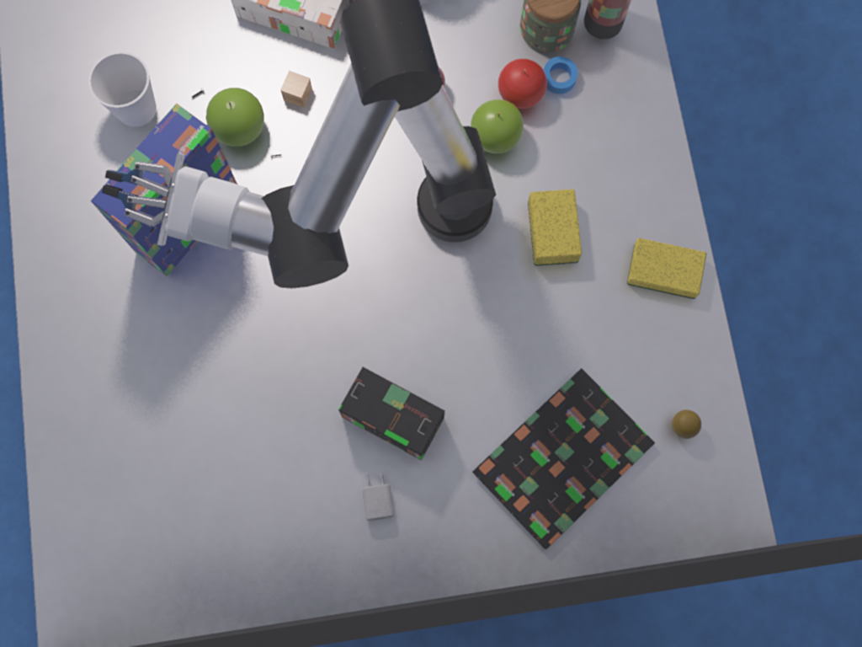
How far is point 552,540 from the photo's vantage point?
4.780ft

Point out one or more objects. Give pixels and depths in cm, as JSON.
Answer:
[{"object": "ball", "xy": [686, 424], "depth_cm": 146.9}, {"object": "sponge", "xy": [554, 227], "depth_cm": 153.5}]

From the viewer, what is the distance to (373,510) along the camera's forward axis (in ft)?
4.774

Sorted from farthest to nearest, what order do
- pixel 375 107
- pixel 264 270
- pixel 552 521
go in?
pixel 264 270 → pixel 552 521 → pixel 375 107

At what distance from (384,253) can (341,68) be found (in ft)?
0.975

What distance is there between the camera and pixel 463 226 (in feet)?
5.049

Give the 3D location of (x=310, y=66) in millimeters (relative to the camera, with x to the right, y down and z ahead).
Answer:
(-181, -385, 1635)

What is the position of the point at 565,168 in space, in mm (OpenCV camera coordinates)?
(196, -227, 1597)

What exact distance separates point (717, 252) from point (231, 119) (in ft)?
4.605

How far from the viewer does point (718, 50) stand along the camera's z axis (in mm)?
2682

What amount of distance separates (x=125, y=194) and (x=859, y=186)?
1.956 m

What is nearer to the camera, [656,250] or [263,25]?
[656,250]

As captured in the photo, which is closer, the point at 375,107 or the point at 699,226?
the point at 375,107

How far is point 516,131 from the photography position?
154.9cm

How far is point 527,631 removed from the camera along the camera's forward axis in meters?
2.355

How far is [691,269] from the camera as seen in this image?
153.4 cm

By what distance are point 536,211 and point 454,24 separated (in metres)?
0.333

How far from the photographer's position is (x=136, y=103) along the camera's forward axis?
5.005 ft
